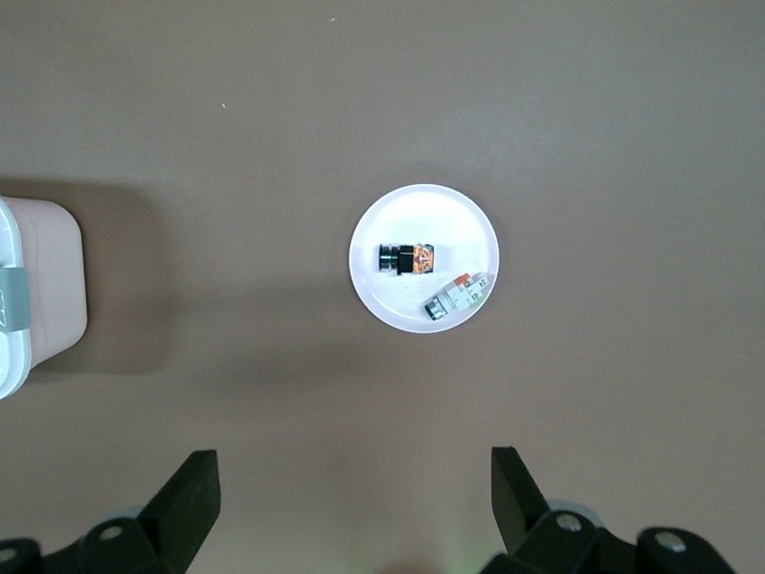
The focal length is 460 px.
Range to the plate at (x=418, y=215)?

~57.6 cm

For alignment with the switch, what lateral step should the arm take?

10.3 cm to the right

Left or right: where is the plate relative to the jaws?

right

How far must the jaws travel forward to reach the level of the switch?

~39.7 cm

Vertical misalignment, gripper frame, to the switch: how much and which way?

0.5 cm up

